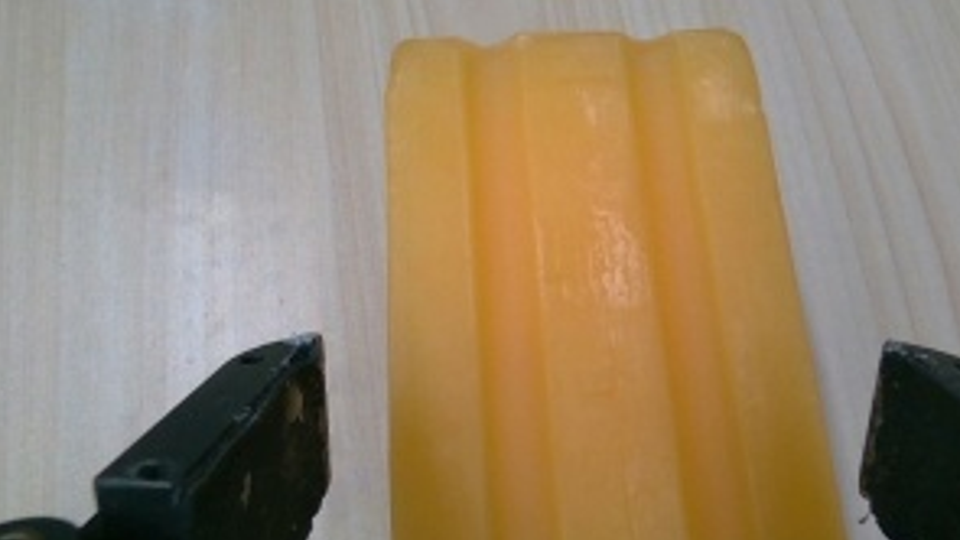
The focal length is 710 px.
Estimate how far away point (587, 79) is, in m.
0.13
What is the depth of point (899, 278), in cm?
21.4
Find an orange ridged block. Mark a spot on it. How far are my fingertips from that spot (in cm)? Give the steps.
Where the fingertips would meet: at (581, 376), depth: about 11.2 cm
Orange ridged block: at (616, 496), depth: about 11.0 cm
Forward = object depth - fingertip depth = 11.0 - 11.2 = -0.2 cm
Right of the fingertips: about 0.5 cm
Down from the fingertips: about 1.9 cm
Distance = sqrt(forward^2 + right^2 + down^2) = sqrt((-0.2)^2 + 0.5^2 + 1.9^2) = 2.0 cm
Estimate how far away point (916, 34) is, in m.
0.24
